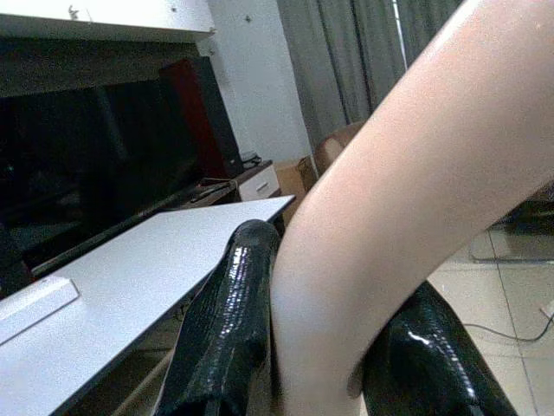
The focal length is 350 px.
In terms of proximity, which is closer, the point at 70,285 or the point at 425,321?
the point at 425,321

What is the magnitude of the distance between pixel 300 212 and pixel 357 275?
0.60 inches

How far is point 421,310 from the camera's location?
6.0 centimetres

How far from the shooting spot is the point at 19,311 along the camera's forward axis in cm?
76.1

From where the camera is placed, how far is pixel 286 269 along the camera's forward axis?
6.4cm

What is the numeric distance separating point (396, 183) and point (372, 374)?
0.04 metres

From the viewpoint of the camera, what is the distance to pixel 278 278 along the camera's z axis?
0.214 feet

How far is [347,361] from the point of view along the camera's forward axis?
64 millimetres

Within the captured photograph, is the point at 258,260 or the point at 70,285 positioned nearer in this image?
the point at 258,260

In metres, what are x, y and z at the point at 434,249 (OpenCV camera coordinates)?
(0.025, 0.007, 0.056)

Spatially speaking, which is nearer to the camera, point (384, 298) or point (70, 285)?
point (384, 298)

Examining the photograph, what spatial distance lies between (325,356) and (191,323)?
2.4 centimetres

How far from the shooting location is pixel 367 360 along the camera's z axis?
6.6 centimetres

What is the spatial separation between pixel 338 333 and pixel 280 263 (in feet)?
0.05

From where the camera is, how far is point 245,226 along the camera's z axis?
0.277 ft

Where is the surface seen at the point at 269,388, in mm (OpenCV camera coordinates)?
(-1, 32, 61)

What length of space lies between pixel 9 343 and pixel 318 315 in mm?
916

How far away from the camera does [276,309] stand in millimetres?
64

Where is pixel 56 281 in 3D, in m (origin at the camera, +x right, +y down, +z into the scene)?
(-0.528, 0.183, 0.831)

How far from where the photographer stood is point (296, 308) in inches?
2.43
